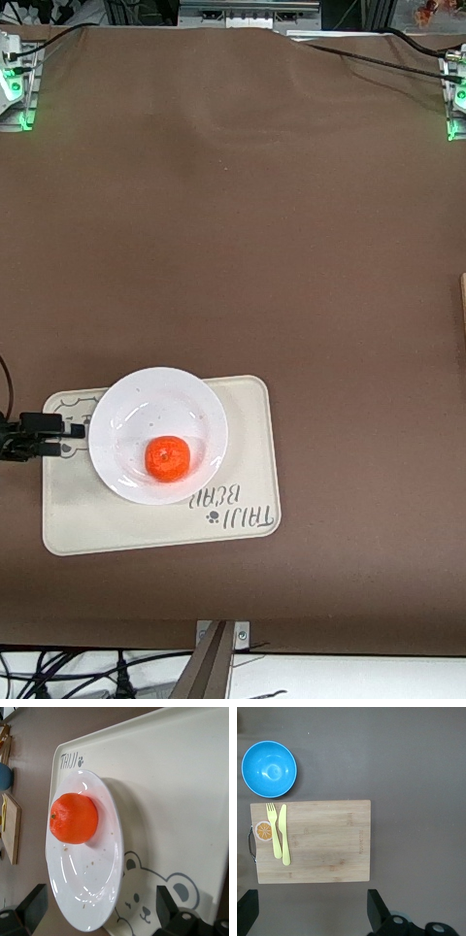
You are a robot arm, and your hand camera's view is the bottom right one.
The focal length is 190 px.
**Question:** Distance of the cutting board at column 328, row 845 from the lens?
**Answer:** 21 in

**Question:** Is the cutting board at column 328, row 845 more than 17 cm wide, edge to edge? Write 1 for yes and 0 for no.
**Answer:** 1

